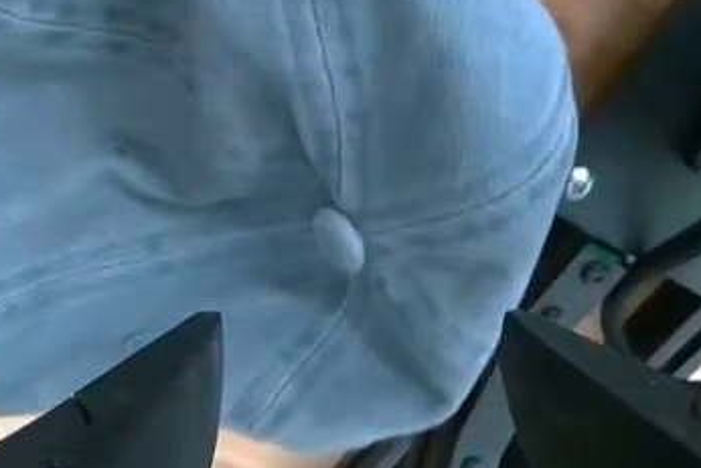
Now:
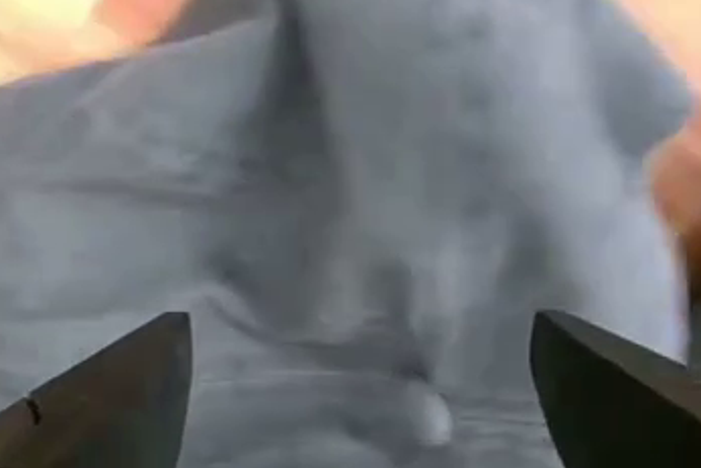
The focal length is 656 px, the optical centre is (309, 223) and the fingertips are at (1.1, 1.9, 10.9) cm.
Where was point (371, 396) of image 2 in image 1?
[288, 239]
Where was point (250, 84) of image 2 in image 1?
out of view
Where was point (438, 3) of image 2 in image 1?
out of view
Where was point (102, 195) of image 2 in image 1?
out of view
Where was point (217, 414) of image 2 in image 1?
[138, 292]
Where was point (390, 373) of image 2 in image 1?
[302, 217]
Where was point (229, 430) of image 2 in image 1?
[153, 303]
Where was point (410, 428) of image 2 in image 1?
[328, 262]
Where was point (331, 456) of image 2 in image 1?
[262, 309]
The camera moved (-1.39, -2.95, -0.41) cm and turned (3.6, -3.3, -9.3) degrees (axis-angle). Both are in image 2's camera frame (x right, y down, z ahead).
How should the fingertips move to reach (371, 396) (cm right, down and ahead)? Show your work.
Match in image 1: (288, 239)
Lens distortion: small
Without the rotation = (288, 239) rotated by (-3.6, 3.3, 9.3) degrees = (320, 280)
Shift in y = 280 - 396 = -116 px
Pixels from centre = 280 - 223 = 57 px
Depth = (focal length * move down - pixels from centre * move ahead) / shift = (656 * (-2.95) - 57 * (-0.41)) / (-116) = (-1935.2 - (-23.37)) / (-116) = -1911.83 / (-116) = 16.5 cm
Right of the camera = (x - centre x) * depth / focal length = (371 - 309) * 16.5 / 656 = 1.6 cm
Down from the camera = (y - centre y) * depth / focal length = (396 - 223) * 16.5 / 656 = 4.4 cm
From the fingertips = (right, down, depth) - fingertips = (1.6, 4.4, 16.5) - (1.1, 1.9, 10.9) = (0.5, 2.5, 5.6) cm
Would the fingertips close on that exact spot? no
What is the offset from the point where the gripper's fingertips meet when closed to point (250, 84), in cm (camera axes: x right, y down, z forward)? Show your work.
Match in image 1: out of view, so can't triangulate
Depth: about 14.8 cm
Right of the camera = (x - centre x) * depth / focal length = (250 - 309) * 14.8 / 656 = -1.3 cm
Down from the camera = (y - centre y) * depth / focal length = (84 - 223) * 14.8 / 656 = -3.1 cm
From the fingertips = (right, down, depth) - fingertips = (-1.3, -3.1, 14.8) - (1.1, 1.9, 10.9) = (-2.4, -5.0, 3.9) cm
Would the fingertips close on that exact spot? no
